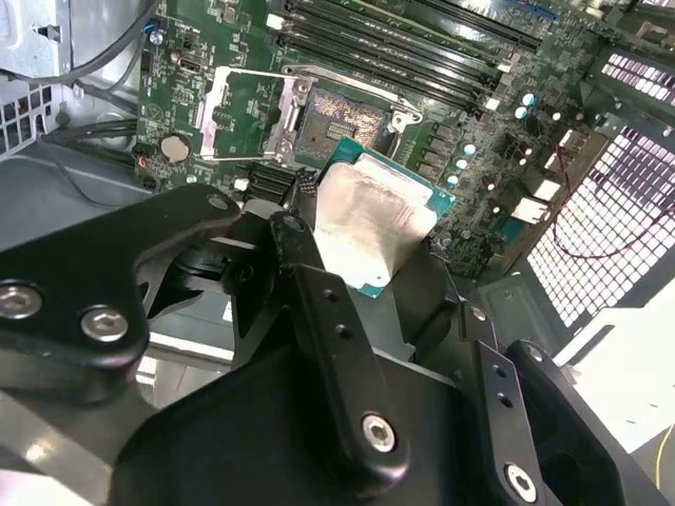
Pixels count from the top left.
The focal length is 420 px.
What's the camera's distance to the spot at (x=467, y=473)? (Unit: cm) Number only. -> 6.9
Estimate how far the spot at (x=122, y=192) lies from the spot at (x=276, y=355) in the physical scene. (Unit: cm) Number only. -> 29.4
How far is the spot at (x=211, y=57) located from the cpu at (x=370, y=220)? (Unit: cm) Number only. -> 20.1
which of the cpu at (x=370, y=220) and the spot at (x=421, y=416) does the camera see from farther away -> cpu at (x=370, y=220)
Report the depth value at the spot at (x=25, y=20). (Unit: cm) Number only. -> 19.4
